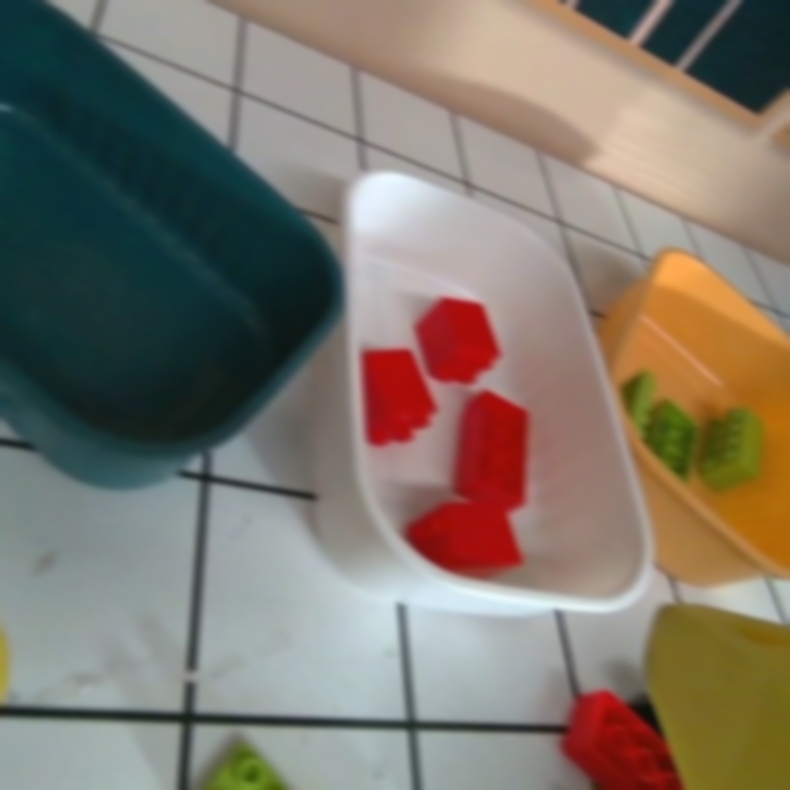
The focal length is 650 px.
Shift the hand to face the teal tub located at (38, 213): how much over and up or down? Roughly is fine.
6 inches left / 0 inches up
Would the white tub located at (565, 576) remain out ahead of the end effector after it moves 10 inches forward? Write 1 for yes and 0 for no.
0
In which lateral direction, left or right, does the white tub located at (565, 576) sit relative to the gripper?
Right
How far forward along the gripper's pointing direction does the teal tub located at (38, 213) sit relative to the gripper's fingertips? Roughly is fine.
10 inches
